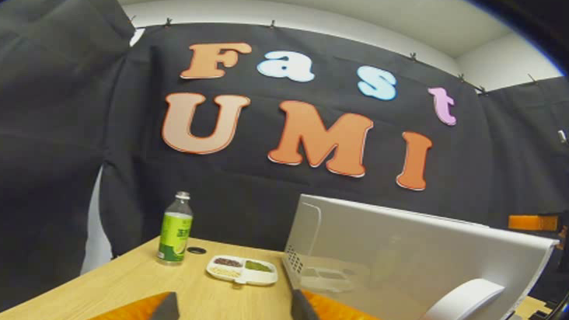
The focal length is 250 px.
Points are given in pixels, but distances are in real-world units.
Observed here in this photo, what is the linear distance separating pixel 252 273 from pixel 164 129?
72.3cm

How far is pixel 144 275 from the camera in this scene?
0.39m

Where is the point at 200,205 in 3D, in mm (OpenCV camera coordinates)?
(-312, 191, 877)

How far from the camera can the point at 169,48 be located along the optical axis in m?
0.96

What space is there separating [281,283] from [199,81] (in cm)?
89.8

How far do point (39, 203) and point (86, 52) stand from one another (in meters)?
0.67

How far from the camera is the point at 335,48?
1.01m

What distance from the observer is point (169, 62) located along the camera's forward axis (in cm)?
95.4

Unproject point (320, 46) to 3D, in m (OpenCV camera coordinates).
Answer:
(0.189, -0.584, 1.015)

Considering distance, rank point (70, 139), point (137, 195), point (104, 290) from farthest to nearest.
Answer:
point (137, 195) → point (70, 139) → point (104, 290)

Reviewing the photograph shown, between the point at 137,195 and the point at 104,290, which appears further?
the point at 137,195

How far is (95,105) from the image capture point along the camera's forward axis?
2.530ft

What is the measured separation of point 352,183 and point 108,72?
1.12 meters

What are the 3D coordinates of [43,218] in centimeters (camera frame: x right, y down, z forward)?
(-77.9, 18.4, 50.4)

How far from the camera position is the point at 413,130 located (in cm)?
88.6

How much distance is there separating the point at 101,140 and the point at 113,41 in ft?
1.77

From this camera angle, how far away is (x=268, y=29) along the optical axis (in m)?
1.01

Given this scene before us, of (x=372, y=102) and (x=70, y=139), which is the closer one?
(x=70, y=139)

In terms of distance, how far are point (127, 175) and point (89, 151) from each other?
0.686 feet

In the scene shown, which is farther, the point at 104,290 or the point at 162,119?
the point at 162,119

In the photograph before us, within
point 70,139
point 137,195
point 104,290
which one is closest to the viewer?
point 104,290

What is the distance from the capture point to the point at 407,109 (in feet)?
2.99

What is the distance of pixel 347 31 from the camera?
1078 mm
